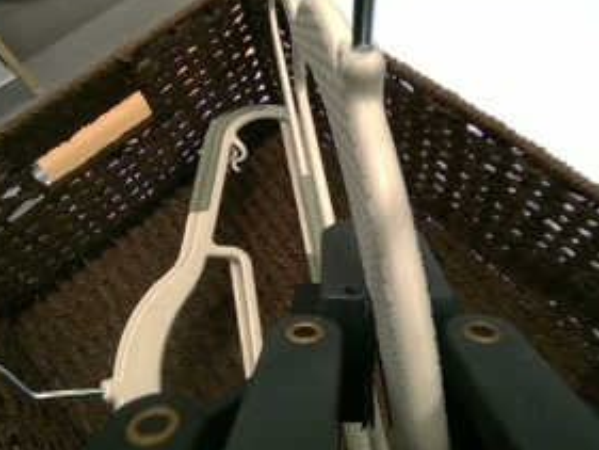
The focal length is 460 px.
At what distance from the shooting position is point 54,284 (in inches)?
13.14

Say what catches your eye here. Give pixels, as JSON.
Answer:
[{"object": "beige hanger", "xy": [188, 286]}, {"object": "short light wooden dowel", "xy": [94, 137]}]

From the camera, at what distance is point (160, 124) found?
31.8 cm

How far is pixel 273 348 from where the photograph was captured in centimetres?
7.1

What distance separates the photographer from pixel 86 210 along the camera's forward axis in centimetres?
31.8

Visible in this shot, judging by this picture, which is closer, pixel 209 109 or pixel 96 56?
pixel 209 109

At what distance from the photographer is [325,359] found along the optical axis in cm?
6.8

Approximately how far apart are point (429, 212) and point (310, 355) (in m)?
0.26

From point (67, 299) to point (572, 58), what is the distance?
439 mm

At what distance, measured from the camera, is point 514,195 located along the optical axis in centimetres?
22.7

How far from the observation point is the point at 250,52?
0.33 m

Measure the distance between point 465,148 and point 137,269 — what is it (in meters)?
0.23

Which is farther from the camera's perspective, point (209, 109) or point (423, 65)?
point (423, 65)

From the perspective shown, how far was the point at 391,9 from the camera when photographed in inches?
17.13

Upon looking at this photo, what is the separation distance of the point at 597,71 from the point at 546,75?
0.04 m

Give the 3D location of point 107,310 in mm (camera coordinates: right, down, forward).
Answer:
(-130, 58, 320)

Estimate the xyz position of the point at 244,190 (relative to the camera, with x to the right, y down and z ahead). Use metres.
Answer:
(-0.041, -0.025, 0.349)

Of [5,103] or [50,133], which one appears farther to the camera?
[5,103]
